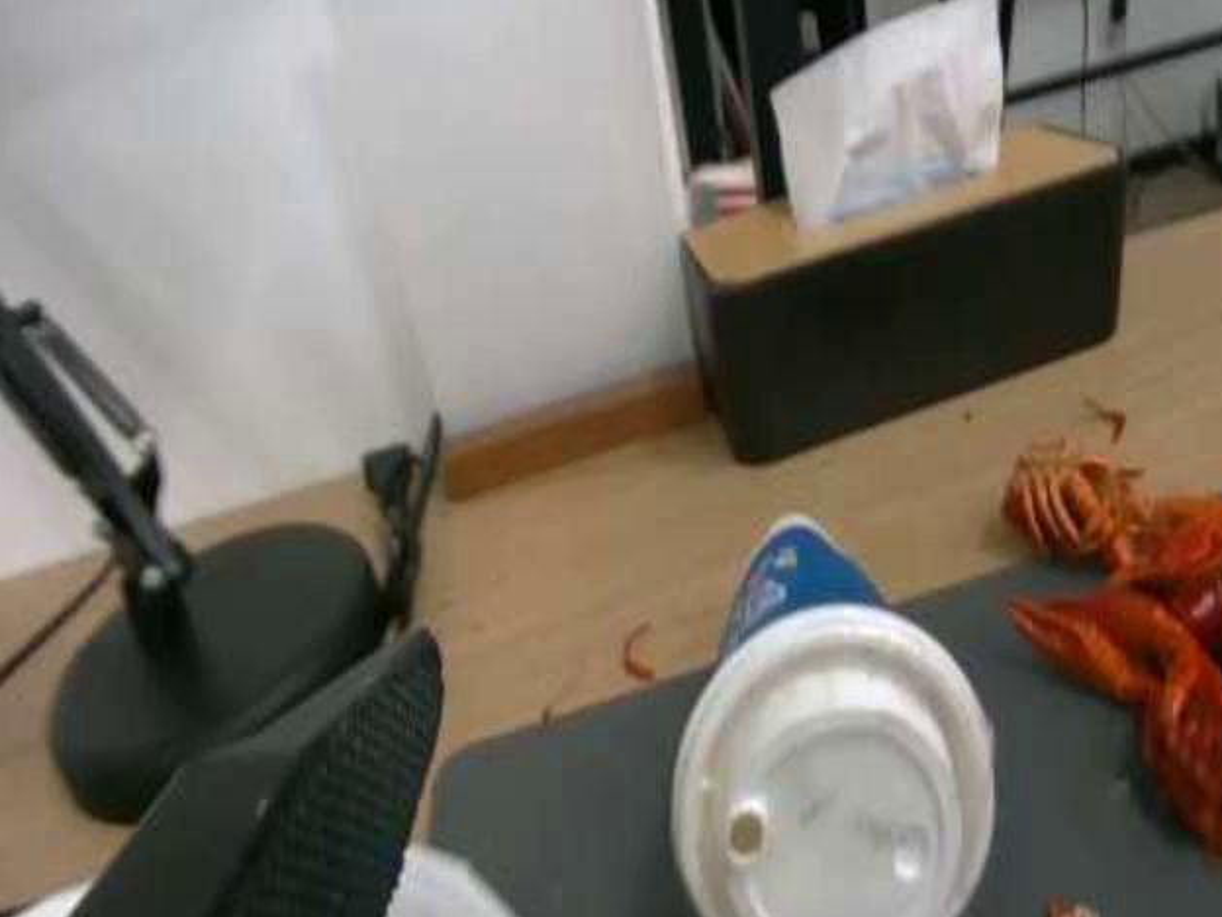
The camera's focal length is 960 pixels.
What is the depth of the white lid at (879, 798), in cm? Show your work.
Real size ≈ 9.0 cm
Endpoints: (674, 798), (991, 798)
Size in the image = 991 - 674 = 317 px
Distance = focal length × real size / size in the image = 960 × 9.0 / 317 = 27.3 cm
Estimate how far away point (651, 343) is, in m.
0.57
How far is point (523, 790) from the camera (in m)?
0.39
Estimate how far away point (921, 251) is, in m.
0.51
